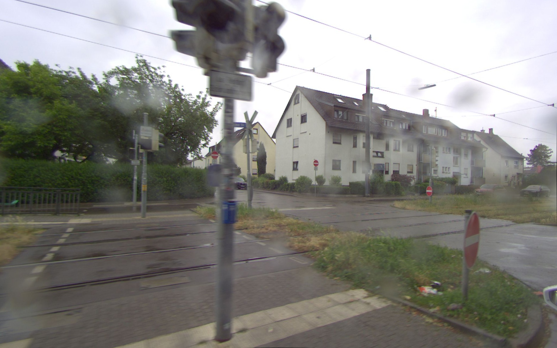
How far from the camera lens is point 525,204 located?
19133 mm

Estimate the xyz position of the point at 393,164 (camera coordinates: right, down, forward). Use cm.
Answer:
(1383, -137, 3511)

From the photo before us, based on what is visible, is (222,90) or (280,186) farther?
(280,186)

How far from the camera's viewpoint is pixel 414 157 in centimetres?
3830

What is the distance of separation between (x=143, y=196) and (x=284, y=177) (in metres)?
18.1

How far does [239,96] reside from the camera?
8.17ft

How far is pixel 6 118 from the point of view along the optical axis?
48.4 ft

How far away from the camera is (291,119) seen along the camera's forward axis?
3621 cm

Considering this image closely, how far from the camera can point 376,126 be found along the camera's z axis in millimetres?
34022

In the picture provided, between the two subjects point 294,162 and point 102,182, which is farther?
point 294,162

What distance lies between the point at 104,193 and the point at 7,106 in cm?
651

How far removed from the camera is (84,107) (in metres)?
15.6

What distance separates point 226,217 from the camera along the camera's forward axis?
33.9ft

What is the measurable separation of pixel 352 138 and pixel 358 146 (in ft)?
3.94

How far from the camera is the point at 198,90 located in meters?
2.47

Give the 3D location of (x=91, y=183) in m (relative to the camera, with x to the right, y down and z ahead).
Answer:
(-10.22, 0.40, 15.46)

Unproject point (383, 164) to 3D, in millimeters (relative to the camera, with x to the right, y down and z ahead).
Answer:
(12481, -1380, 34819)

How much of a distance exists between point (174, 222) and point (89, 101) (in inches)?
429

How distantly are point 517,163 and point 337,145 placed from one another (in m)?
43.7

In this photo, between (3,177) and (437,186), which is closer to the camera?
(3,177)

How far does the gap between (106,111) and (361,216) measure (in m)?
15.4

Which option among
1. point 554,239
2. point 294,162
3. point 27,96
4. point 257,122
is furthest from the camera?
point 294,162

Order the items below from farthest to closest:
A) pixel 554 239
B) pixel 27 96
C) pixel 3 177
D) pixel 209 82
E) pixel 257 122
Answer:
pixel 27 96 → pixel 3 177 → pixel 554 239 → pixel 257 122 → pixel 209 82
